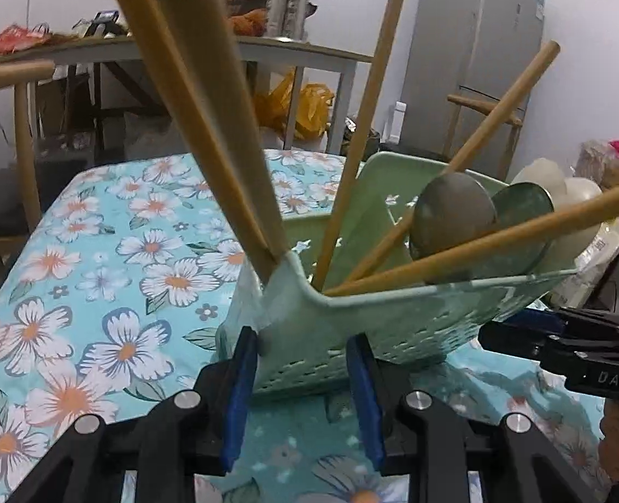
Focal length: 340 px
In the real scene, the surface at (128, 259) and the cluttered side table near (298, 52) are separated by 61.7 cm, point to point.
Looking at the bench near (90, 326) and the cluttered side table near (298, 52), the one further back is the cluttered side table.
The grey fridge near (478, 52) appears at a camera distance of 141.4 cm.
